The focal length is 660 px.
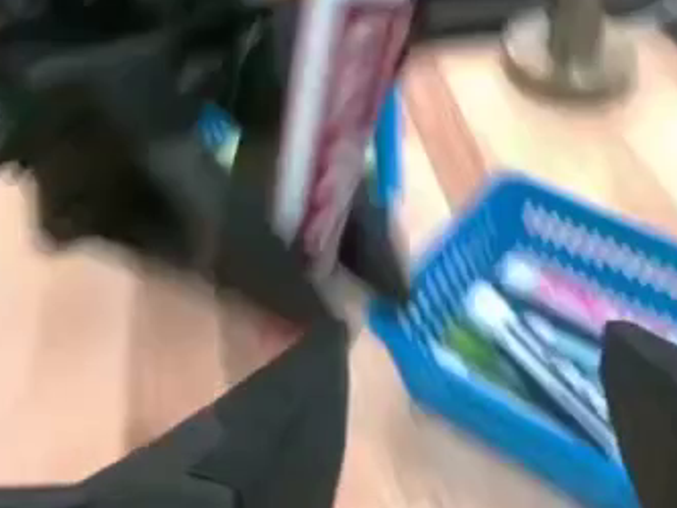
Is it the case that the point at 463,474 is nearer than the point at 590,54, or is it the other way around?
the point at 463,474

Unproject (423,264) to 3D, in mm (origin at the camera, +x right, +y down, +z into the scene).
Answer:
(36, 4, 275)

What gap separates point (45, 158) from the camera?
6.07 inches

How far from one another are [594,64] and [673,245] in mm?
216

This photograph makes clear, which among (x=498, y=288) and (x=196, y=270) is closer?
(x=196, y=270)

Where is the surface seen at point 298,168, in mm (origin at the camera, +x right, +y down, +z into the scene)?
(-8, -19, 147)

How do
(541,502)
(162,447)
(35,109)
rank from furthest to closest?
(541,502), (35,109), (162,447)

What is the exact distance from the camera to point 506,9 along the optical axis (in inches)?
19.47

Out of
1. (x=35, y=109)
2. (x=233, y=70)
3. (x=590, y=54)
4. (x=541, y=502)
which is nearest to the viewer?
(x=35, y=109)

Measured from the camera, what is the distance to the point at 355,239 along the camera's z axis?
0.166 m

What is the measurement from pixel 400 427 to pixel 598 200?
0.605ft

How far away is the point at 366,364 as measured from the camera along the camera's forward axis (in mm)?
311

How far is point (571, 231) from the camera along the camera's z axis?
0.299 metres

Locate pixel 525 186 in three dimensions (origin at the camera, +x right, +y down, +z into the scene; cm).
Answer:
(8.8, -3.2, 30.3)

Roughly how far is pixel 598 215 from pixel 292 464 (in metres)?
0.246

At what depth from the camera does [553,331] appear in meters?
0.288

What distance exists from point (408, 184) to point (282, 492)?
1.088ft

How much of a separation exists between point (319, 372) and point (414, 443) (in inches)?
8.19

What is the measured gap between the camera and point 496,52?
48.4 centimetres

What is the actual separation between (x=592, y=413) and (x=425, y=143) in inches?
8.67

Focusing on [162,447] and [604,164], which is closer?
[162,447]

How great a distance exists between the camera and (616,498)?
22.2cm

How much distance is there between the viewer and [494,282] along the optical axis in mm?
313
